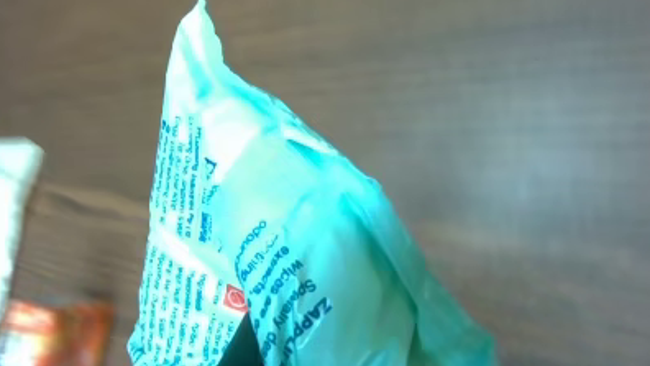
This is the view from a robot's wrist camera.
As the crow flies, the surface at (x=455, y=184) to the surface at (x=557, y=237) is 5.2 centimeters.
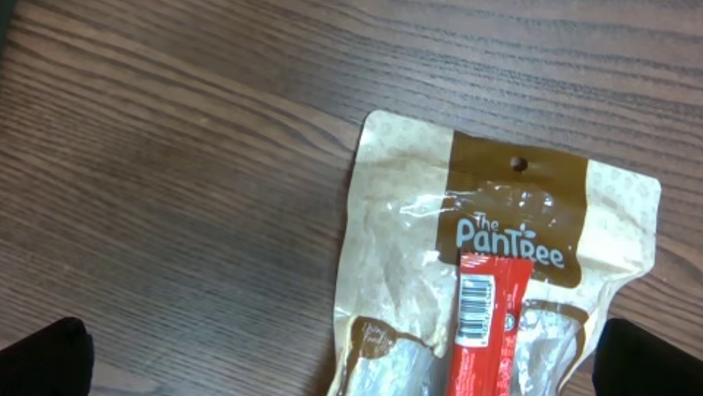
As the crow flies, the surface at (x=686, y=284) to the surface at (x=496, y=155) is 12.7 centimeters.
